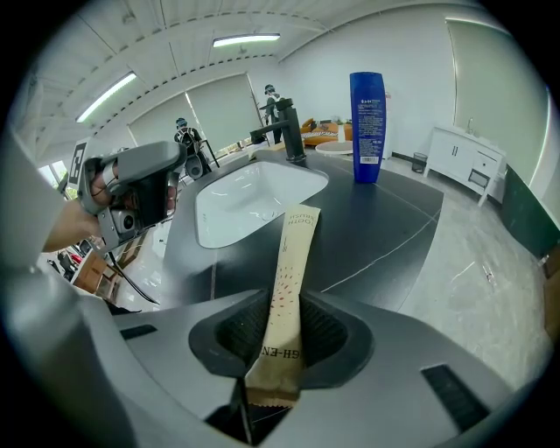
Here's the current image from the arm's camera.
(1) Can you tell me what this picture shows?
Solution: A gripper holds a long, narrow tan paper packet in front of a dark countertop with a white sink, a black tap and a blue bottle.
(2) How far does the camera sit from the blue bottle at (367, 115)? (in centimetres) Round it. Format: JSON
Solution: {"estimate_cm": 14}
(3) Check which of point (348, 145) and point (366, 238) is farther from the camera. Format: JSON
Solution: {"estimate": "point (348, 145)"}
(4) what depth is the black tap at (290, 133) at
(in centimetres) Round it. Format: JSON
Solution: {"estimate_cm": 35}
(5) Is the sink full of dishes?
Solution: No, the white sink looks empty.
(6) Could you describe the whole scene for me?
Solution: This is a wide fisheye view of a bright room with white walls, a pale floor and long ceiling lights. A gripper in the foreground holds a tan paper packet near a dark counter that has a white sink, a black tap and a blue bottle. A second device is held up on the left, and a white cabinet stands at the back on the right.
